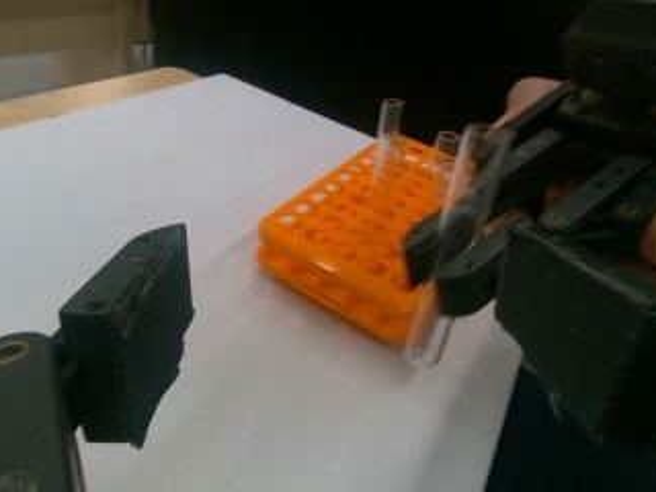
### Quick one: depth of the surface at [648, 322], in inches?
approx. 2.7 inches

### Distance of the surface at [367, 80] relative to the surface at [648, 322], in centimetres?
approx. 119.1 centimetres

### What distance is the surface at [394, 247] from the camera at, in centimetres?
approx. 31.8 centimetres

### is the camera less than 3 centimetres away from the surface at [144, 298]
no

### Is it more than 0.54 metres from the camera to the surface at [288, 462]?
no

